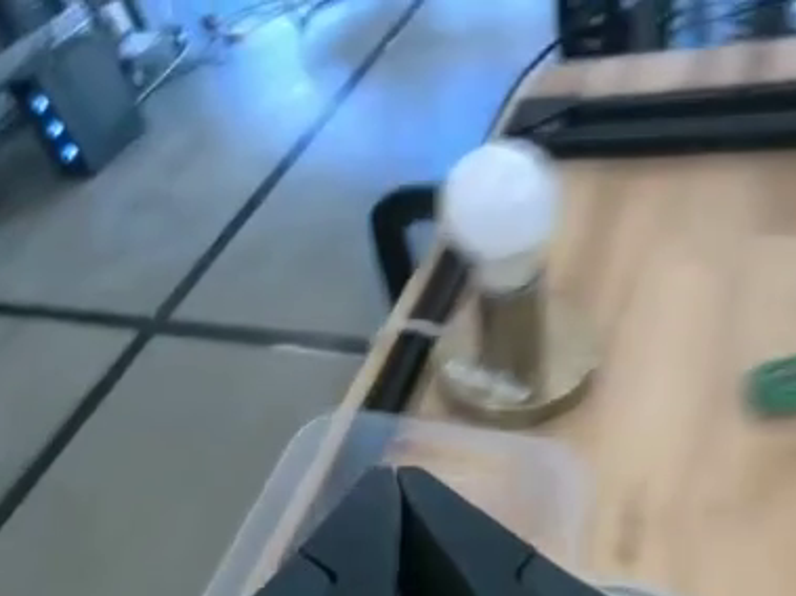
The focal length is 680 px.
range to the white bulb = 32.7 cm
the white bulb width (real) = 5.9 cm
